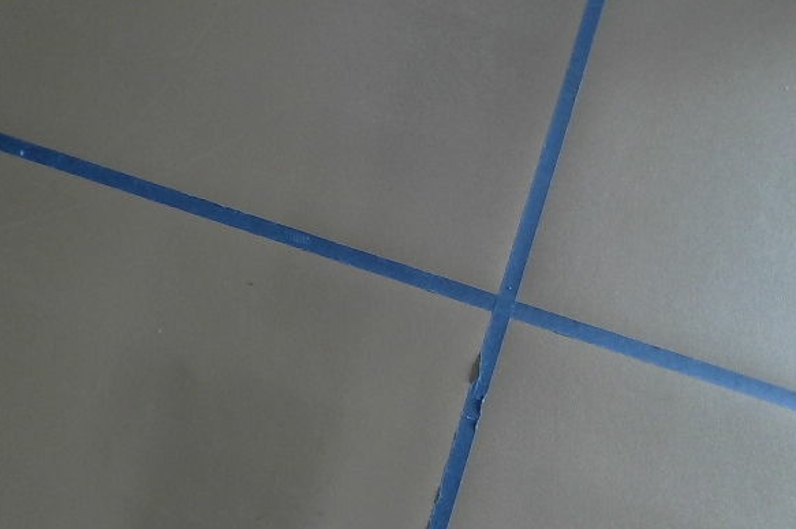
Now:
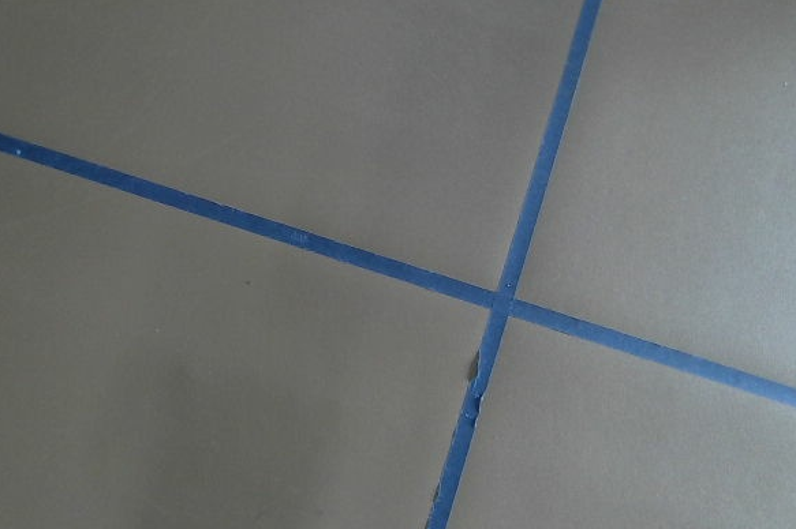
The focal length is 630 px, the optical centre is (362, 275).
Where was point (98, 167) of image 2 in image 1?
[101, 168]
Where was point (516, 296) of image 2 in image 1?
[518, 299]
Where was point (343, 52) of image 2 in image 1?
[346, 54]
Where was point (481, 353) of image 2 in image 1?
[482, 355]
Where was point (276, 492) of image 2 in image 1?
[277, 494]
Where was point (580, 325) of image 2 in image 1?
[581, 327]
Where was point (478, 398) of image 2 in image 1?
[479, 401]
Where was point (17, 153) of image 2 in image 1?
[19, 154]
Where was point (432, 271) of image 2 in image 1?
[433, 274]
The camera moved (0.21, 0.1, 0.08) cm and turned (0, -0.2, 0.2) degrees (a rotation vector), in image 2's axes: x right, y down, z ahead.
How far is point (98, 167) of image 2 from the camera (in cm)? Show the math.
Match in image 1: (101, 168)
Lens distortion: small
Corrected for the turn = (101, 168) rotated by (0, 0.2, -0.2) degrees = (103, 169)
Shift in x = 103 - 98 = 5 px, too small to triangulate
Estimated depth ≈ 36.3 cm
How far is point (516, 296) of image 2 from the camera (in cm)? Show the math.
Match in image 1: (518, 299)
Lens distortion: small
Corrected for the turn = (518, 299) rotated by (0, 0.2, -0.2) degrees = (520, 298)
Shift in x = 520 - 516 = 4 px, too small to triangulate
Estimated depth ≈ 36.2 cm
